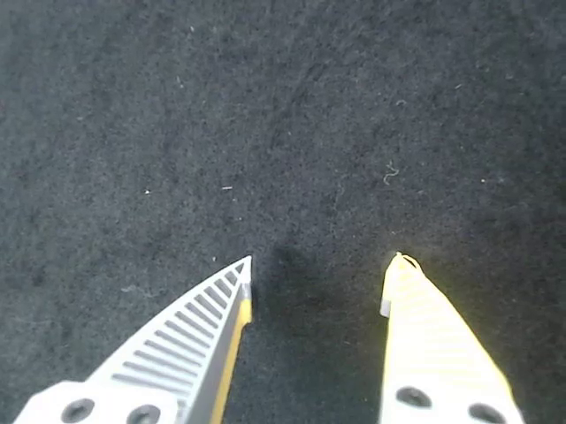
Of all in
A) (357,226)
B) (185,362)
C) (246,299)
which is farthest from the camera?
(357,226)

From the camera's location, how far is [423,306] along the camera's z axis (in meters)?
0.104

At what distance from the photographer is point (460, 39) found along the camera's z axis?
13.0cm

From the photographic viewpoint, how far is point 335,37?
5.26 inches

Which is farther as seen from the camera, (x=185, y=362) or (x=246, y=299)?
(x=246, y=299)

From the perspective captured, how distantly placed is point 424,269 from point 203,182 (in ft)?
0.267

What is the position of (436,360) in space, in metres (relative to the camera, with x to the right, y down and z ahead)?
(0.034, 0.032, 0.085)

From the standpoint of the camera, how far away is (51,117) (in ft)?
0.478

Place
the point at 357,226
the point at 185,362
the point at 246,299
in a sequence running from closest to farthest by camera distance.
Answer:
the point at 185,362, the point at 246,299, the point at 357,226

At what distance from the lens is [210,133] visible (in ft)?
0.459

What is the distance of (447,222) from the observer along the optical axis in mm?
134

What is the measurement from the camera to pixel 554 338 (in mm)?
132

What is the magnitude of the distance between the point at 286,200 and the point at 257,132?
2.6 cm

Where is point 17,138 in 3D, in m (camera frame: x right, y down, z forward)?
(-0.094, -0.025, 0.148)

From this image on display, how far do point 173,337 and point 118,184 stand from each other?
0.237 ft

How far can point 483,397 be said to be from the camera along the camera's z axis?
7.3cm

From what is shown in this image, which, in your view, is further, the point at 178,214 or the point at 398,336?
the point at 178,214

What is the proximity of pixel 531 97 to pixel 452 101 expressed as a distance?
0.024 m

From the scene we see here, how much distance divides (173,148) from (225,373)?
3.11 inches

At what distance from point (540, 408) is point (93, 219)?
0.168 m

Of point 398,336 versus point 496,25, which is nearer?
point 398,336

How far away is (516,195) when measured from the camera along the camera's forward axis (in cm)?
13.1

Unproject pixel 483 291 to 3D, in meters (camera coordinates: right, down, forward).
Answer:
(0.070, 0.028, 0.134)
